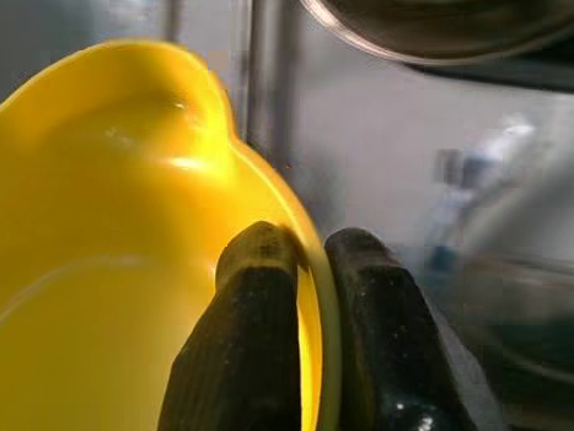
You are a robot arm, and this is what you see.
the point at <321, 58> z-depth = 15.5 inches
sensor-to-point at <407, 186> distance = 15.7 inches
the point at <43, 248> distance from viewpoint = 5.4 inches
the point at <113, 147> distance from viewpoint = 5.4 inches
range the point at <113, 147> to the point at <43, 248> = 1.4 inches
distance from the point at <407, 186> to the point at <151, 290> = 11.6 inches
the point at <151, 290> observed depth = 5.5 inches
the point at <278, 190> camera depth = 3.9 inches
